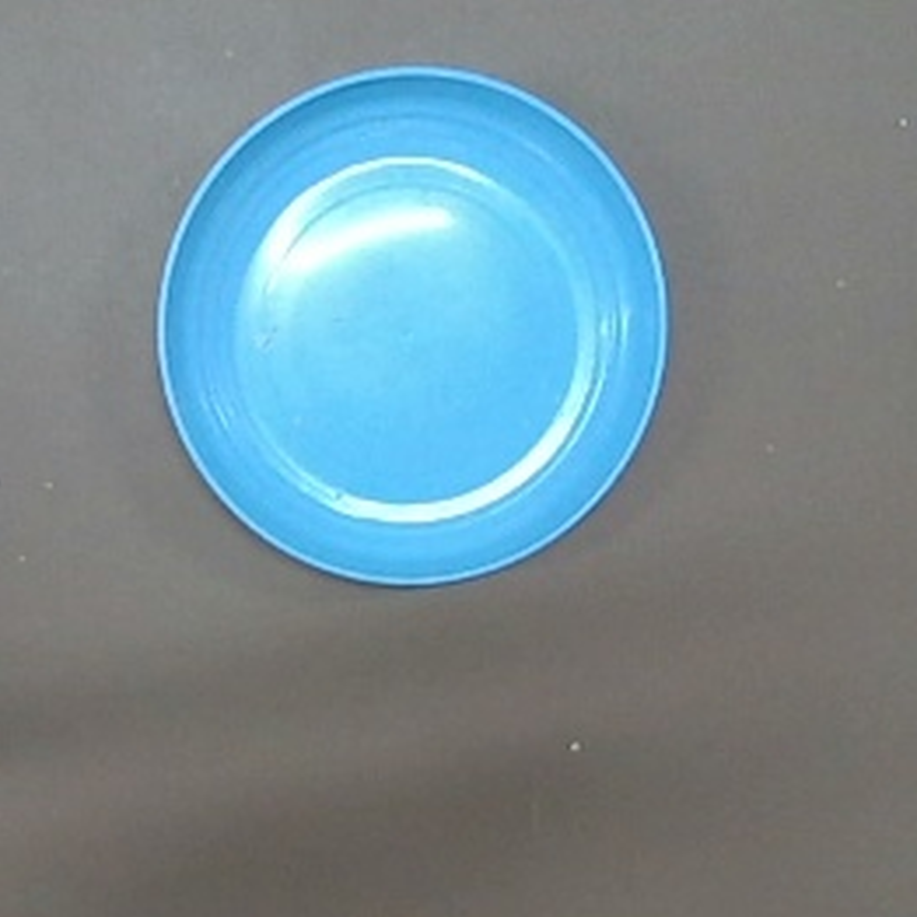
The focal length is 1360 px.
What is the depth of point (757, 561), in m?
0.573
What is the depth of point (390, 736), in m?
0.584
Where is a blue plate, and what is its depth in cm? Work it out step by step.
Location: (411, 302)
Edge pixels: (413, 71), (413, 582)
Span in the image = 582 - 71 = 511 px
Physical span ~ 19.9 cm
Depth = focal length * physical span / span in the image = 1360 * 19.9 / 511 = 53.0 cm
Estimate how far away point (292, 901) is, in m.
0.597
